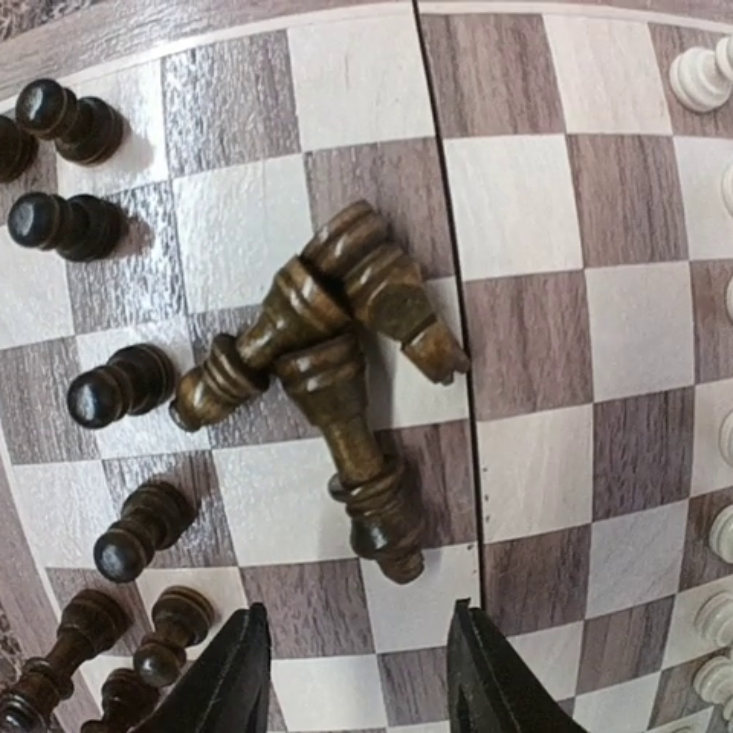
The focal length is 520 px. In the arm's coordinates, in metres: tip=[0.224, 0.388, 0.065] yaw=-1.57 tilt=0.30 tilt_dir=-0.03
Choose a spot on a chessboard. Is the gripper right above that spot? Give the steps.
Chessboard: pixel (518, 136)
Where the gripper would land: (358, 570)
Gap right in the image ~ 0.036 m
Gap up in the image ~ 0.099 m
Image right, in the arm's axes = (cos(yaw), sin(yaw)) = (cos(-1.57), sin(-1.57)) = (0.001, -1.000)
Image up, in the arm's axes = (-sin(yaw), cos(yaw)) = (1.000, 0.001)
Move = gap right * image right + gap up * image up = 0.036 * (0.001, -1.000) + 0.099 * (1.000, 0.001) = (0.099, -0.036) m
Target = tip + move = (0.224, 0.388) + (0.099, -0.036) = (0.323, 0.352) m
Length of the move = sqrt(0.099**2 + (-0.036)**2) = 0.105 m
Lined up (within 0.02 m)? 0.105 >= 0.02, so no
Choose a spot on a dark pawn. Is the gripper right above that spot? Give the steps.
Dark pawn: pixel (138, 377)
Where the gripper would land: (358, 570)
Gap right in the image ~ -0.044 m
Gap up in the image ~ 0.049 m
Image right, in the arm's axes = (cos(yaw), sin(yaw)) = (cos(-1.57), sin(-1.57)) = (0.001, -1.000)
Image up, in the arm's axes = (-sin(yaw), cos(yaw)) = (1.000, 0.001)
Move = gap right * image right + gap up * image up = -0.044 * (0.001, -1.000) + 0.049 * (1.000, 0.001) = (0.049, 0.044) m
Target = tip + move = (0.224, 0.388) + (0.049, 0.044) = (0.273, 0.432) m
Length of the move = sqrt(0.049**2 + 0.044**2) = 0.066 m
Lined up (within 0.02 m)? 0.066 >= 0.02, so no
